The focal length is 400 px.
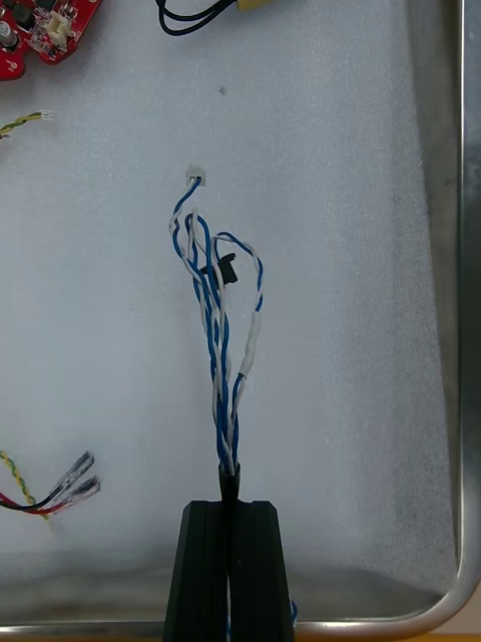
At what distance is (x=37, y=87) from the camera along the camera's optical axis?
16.0cm

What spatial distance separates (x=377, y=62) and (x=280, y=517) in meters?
0.197

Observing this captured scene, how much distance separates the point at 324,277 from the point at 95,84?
122mm

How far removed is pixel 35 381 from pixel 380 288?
156 millimetres

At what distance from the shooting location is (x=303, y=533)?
0.597 ft

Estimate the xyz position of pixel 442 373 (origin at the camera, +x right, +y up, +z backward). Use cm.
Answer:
(8.9, -2.2, -16.6)

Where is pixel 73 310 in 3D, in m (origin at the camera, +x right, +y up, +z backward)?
(-0.069, 0.004, -0.172)

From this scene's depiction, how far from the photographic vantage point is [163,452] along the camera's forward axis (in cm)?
17.8

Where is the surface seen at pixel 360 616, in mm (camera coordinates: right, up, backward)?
(52, -120, -158)

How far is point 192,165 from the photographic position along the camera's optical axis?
162 millimetres

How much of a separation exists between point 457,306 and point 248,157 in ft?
0.326

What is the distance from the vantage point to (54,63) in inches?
5.95

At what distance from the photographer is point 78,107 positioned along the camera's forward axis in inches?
6.31

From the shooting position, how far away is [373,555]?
0.598 feet

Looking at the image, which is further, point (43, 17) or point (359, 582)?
point (359, 582)

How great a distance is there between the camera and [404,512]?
0.590 feet

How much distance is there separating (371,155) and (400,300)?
2.37 inches

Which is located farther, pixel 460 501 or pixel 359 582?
pixel 359 582

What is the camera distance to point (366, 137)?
158 mm

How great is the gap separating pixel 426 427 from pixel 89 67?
0.208m
